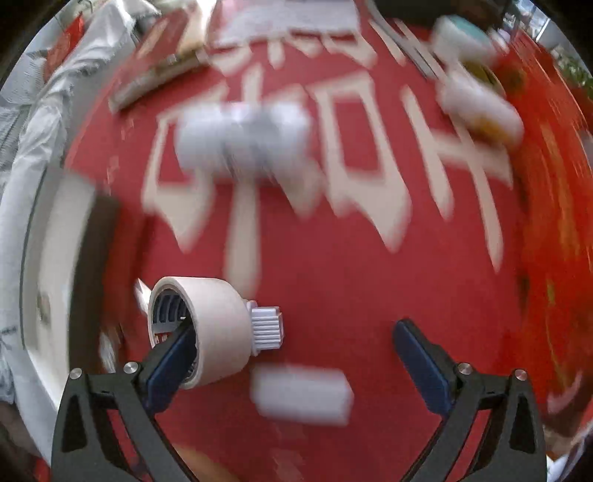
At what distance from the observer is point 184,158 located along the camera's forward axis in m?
0.10

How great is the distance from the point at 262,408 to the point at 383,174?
0.15 meters

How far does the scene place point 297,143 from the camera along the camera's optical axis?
8.7 centimetres

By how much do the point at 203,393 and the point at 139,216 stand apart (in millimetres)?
129

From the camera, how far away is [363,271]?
0.12 m

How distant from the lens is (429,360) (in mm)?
71

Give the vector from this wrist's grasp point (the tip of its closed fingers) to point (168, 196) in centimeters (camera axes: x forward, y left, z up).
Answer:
(0.5, 9.0, 7.5)

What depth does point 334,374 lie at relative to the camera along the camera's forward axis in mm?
110

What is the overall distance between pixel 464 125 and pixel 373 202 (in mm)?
107

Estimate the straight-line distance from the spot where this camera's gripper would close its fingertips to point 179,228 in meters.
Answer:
0.09

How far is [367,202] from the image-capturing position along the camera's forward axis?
0.390 ft

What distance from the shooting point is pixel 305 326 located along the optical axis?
11.5cm

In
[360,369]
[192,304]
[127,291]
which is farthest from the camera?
[127,291]

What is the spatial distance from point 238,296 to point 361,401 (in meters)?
0.09

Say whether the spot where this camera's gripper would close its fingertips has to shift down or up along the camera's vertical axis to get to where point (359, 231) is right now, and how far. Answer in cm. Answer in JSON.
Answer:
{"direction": "up", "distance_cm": 4.8}

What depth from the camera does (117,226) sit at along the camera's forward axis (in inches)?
5.17

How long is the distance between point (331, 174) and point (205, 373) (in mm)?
118

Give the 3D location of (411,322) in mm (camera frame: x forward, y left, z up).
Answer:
(97, -54, -33)

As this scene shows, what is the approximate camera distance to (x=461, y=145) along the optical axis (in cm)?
11.6

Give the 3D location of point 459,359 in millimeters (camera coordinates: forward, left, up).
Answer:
(102, -97, -64)

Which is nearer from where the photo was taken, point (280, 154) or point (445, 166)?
point (280, 154)

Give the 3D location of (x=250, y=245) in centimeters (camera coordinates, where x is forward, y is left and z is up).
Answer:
(12.3, 2.6, 0.5)

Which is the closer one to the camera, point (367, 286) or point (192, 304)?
point (192, 304)

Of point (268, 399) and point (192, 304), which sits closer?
point (192, 304)

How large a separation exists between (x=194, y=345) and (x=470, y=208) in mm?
172

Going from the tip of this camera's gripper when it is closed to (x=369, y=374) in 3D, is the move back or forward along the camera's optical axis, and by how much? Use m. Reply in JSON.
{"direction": "back", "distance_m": 0.021}

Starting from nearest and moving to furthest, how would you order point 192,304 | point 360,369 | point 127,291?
point 192,304 → point 360,369 → point 127,291
